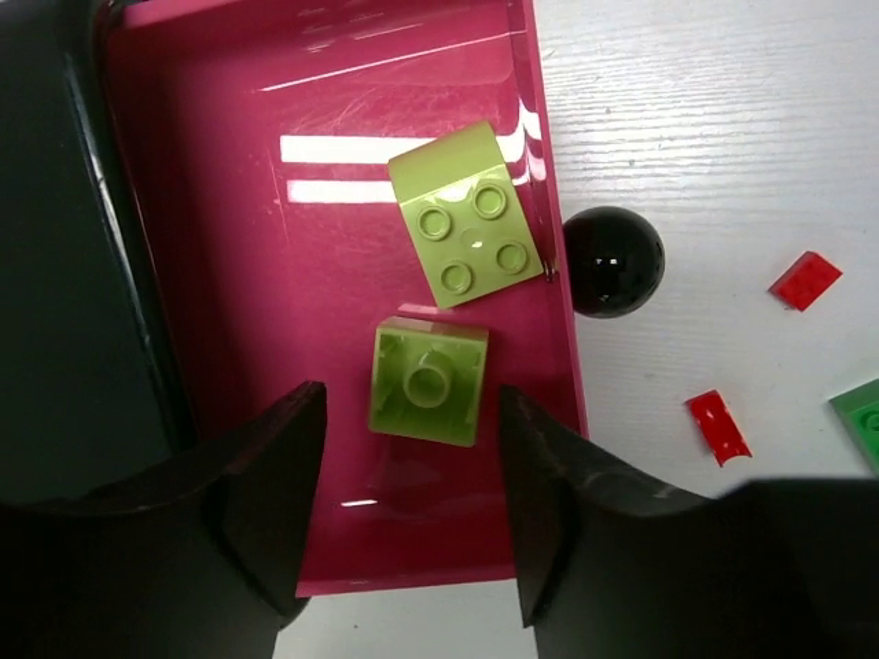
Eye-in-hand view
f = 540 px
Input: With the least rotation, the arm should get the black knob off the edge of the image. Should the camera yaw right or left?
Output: left
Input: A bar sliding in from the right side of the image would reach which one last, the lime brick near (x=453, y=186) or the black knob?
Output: the lime brick
